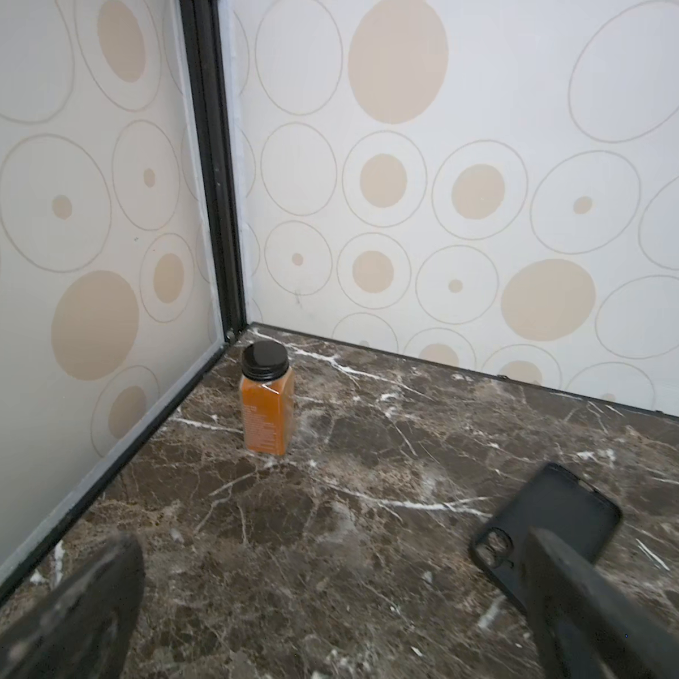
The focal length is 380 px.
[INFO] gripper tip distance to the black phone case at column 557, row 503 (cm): 34.5
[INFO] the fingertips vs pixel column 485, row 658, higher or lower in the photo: higher
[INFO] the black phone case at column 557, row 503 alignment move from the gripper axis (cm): 21.2 to the right / 19.7 down
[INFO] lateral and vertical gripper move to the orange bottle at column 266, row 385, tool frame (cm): 5.4 to the left / 9.7 down
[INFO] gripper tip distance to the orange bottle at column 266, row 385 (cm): 25.0
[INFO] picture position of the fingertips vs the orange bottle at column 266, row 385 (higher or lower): lower
